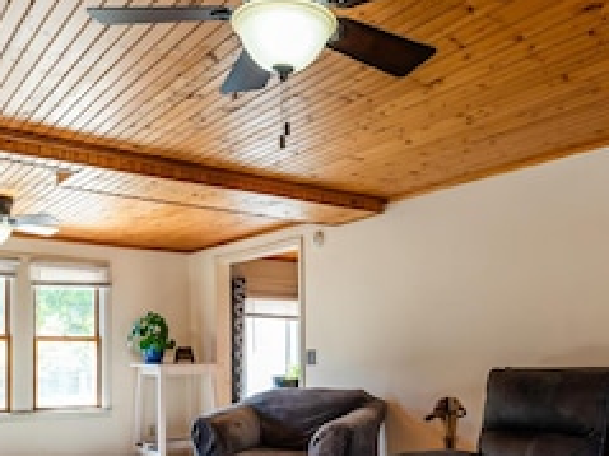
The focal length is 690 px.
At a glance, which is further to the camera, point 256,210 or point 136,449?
point 136,449

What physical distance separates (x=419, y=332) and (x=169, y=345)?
10.2 ft

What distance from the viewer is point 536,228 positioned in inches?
170

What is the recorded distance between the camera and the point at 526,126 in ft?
12.4

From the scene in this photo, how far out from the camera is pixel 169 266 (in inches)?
305

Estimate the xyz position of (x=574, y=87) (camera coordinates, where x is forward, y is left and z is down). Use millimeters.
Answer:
(3271, -1209, -604)

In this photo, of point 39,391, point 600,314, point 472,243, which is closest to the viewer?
point 600,314

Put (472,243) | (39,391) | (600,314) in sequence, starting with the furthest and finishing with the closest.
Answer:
1. (39,391)
2. (472,243)
3. (600,314)

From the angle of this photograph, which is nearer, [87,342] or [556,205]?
[556,205]

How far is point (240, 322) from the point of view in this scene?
7.67 m

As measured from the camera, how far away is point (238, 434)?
15.9ft

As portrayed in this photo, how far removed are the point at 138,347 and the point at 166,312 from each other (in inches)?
23.1

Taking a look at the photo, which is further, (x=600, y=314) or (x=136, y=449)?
(x=136, y=449)

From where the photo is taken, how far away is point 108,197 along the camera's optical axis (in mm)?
5085

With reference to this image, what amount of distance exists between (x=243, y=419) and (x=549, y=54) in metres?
3.27

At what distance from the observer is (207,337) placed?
24.6ft

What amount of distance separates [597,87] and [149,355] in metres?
5.00

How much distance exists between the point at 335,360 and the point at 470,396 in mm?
1387

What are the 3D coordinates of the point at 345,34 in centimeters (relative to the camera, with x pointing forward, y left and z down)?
(223, -12, -58)

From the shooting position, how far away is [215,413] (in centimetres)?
493

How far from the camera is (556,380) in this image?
11.7ft

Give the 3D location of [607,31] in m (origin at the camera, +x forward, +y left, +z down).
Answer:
(2.74, -1.12, -0.71)

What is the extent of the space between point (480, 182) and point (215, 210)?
2040mm
